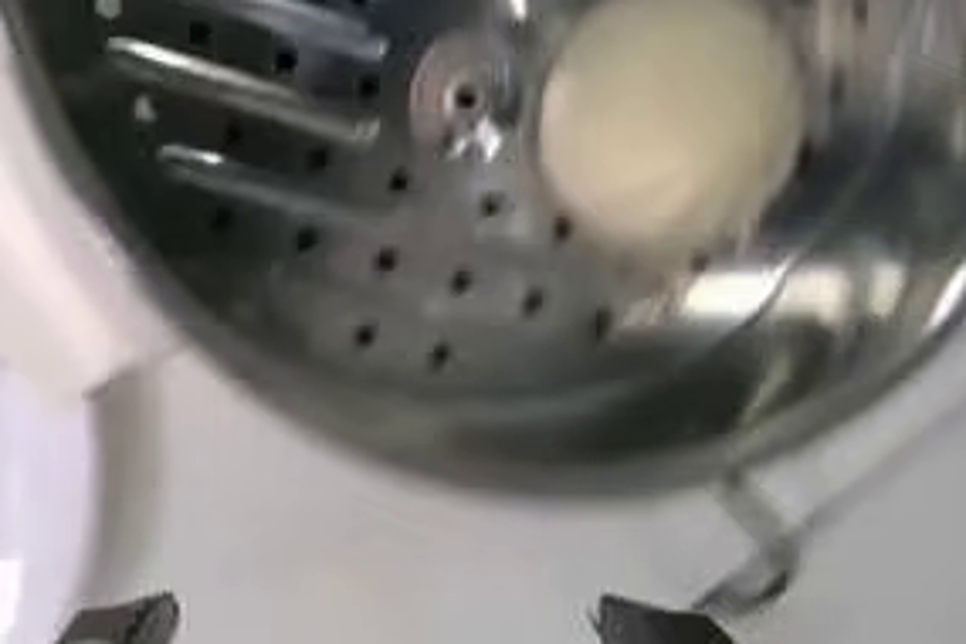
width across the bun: 7.2 cm
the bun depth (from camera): 29.4 cm
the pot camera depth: 31.4 cm
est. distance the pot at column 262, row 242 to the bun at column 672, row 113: 11.7 cm
